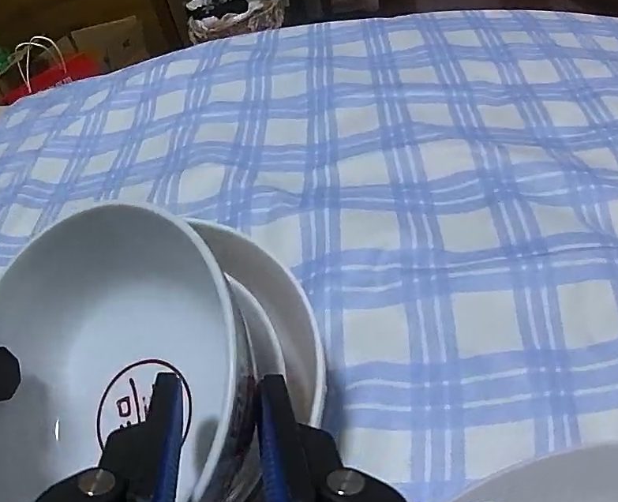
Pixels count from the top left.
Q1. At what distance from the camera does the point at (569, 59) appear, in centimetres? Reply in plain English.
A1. The camera is separated from the point at (569, 59) by 33.8 centimeters.

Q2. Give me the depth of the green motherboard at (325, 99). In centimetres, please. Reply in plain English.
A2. I can't find the green motherboard in this picture.

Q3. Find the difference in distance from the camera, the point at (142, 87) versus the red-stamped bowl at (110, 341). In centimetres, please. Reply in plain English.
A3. The point at (142, 87) is more remote from the camera than the red-stamped bowl at (110, 341) by 25.8 centimeters.

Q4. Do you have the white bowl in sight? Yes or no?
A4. Yes

